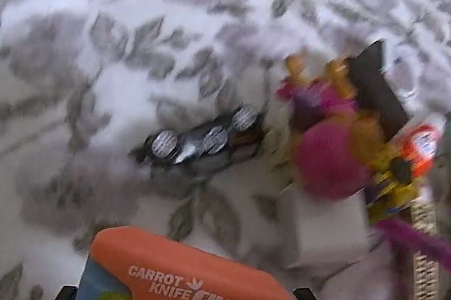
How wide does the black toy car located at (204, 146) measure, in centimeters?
2.5 cm
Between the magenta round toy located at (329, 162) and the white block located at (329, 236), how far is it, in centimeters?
4.2 cm
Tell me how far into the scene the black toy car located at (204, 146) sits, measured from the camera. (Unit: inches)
6.8 in
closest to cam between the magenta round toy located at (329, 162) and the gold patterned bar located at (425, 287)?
The magenta round toy
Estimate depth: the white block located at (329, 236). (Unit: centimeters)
16.3 cm
